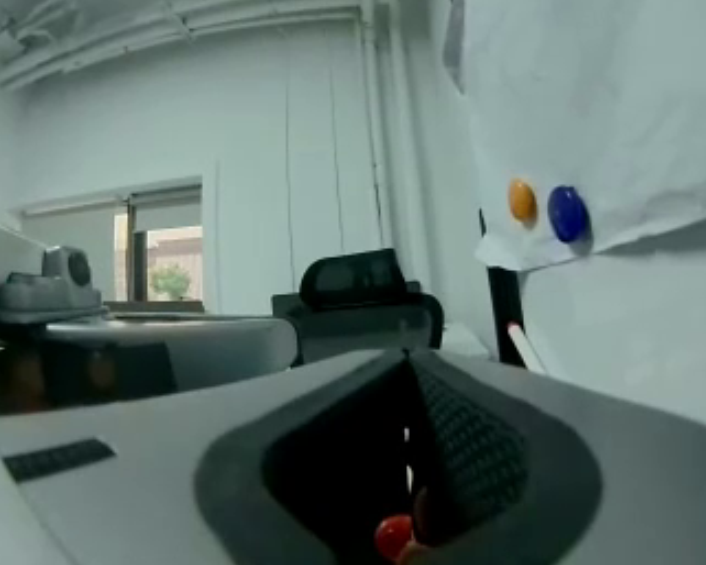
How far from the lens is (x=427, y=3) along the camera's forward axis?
5.469ft

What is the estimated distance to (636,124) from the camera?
78 mm

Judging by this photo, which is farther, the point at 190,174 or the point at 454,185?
the point at 190,174

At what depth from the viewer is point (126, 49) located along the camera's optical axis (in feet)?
6.148

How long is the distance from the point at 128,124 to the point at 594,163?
2900 mm

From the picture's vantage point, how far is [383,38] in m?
1.836

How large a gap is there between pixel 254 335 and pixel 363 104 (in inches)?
81.59

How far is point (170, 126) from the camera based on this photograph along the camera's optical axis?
206.2 cm

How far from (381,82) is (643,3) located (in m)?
2.156

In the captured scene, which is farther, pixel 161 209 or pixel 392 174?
pixel 161 209

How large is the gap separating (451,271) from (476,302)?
0.836 ft

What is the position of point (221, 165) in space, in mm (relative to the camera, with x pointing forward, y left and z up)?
(2022, 877, 713)

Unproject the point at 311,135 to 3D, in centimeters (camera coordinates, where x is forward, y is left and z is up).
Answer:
(193.5, 28.4, 90.2)

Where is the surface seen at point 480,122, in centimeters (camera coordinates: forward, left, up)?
(24.1, -10.7, 13.3)

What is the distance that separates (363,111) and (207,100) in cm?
112.0

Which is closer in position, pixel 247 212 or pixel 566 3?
pixel 566 3

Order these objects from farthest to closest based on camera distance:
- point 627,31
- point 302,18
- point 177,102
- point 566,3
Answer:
point 177,102 > point 302,18 > point 566,3 > point 627,31

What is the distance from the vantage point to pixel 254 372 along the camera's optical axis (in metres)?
0.149

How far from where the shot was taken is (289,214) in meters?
1.974

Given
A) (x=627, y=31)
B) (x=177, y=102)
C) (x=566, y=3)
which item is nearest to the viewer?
(x=627, y=31)

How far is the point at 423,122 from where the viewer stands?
1.809 meters

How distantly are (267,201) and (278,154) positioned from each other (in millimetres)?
301

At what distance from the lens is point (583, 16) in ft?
0.259
